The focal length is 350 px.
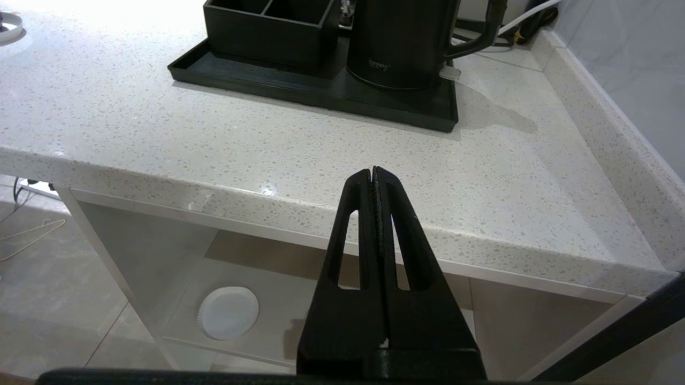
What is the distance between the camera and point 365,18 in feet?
1.37

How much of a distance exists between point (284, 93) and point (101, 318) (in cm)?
110.3

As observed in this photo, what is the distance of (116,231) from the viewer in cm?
42.7

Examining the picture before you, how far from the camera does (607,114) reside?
1.318 ft

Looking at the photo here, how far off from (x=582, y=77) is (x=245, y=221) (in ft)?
1.58

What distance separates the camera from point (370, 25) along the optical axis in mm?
415

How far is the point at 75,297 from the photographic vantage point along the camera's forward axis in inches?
43.75

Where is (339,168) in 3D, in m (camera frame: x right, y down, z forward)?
(-0.007, -0.025, 0.331)

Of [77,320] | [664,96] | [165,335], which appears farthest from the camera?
[77,320]

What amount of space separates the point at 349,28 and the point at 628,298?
0.53m

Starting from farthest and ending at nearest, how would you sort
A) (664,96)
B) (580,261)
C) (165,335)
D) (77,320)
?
1. (77,320)
2. (165,335)
3. (664,96)
4. (580,261)

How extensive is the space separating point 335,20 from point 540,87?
1.073 ft

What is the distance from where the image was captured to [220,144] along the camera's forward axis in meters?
0.33

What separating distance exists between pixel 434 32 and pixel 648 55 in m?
0.24

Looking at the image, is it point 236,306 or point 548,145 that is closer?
point 548,145

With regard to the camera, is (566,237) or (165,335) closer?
(566,237)

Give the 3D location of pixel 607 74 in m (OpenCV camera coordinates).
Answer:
(0.344, -0.159, 0.448)

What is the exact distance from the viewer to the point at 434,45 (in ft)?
1.39

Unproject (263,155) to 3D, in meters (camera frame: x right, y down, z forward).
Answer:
(-0.081, -0.038, 0.331)

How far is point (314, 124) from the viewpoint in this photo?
381 millimetres

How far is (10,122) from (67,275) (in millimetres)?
1103

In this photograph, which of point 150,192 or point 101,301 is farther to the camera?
point 101,301

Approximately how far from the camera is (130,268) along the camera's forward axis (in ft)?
1.54
